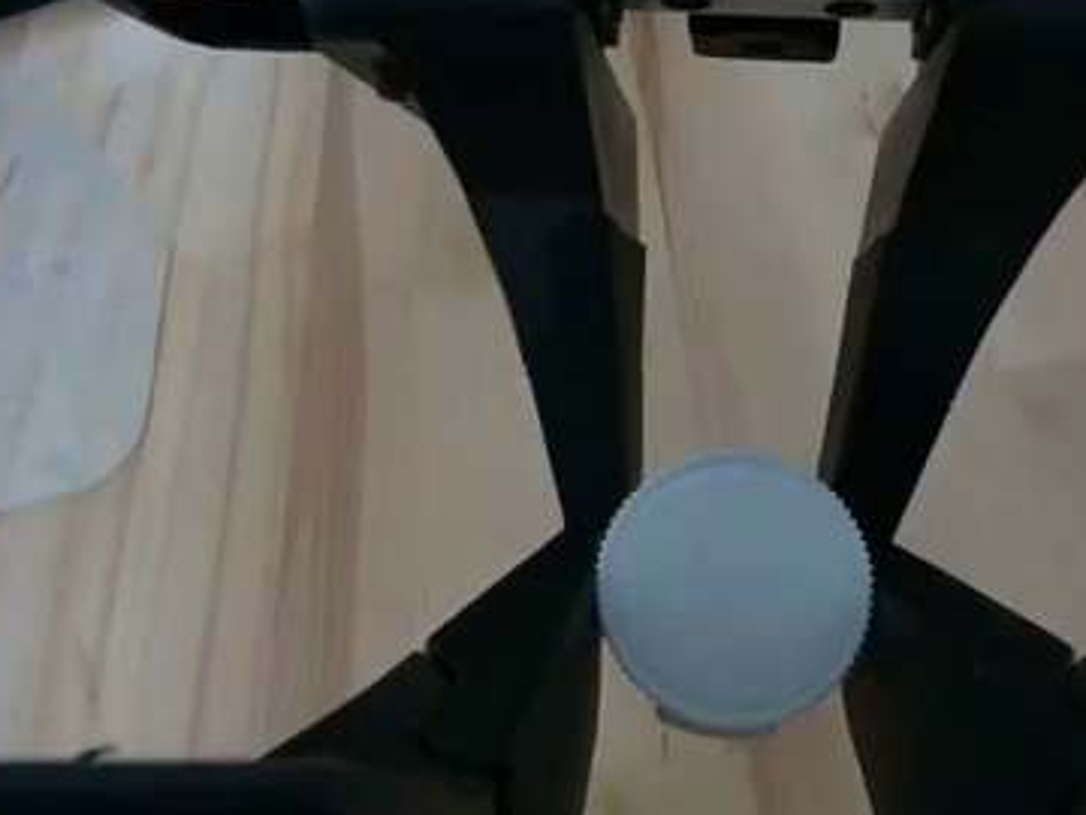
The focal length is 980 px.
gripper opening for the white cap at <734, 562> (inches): 1.2
